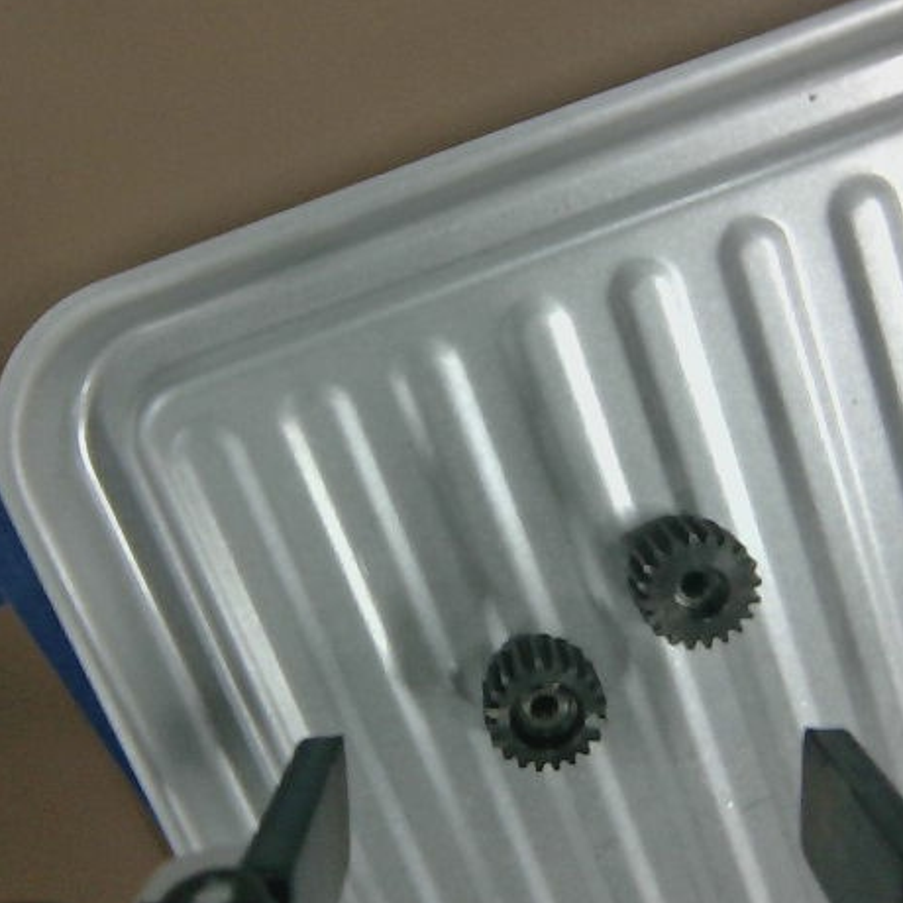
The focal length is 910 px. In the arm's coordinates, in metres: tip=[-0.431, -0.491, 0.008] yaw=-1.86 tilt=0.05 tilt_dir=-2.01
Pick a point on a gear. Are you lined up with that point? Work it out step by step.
Gear: at (544, 703)
Where the gripper would land: (567, 759)
Offset right in the image ≈ -0.004 m
Offset up in the image ≈ 0.009 m
Image right, in the arm's axes = (cos(yaw), sin(yaw)) = (cos(-1.86), sin(-1.86)) = (-0.285, -0.958)
Image up, in the arm's axes = (-sin(yaw), cos(yaw)) = (0.958, -0.285)
Move = offset right · image right + offset up · image up = -0.004 · (-0.285, -0.958) + 0.009 · (0.958, -0.285) = (0.010, 0.001) m
New position = tip + move = (-0.431, -0.491) + (0.010, 0.001) = (-0.421, -0.490) m
Distance to move = √(0.010² + 0.001²) = 0.010 m
Lined up (within 0.02 m)? 0.010 < 0.02, so yes
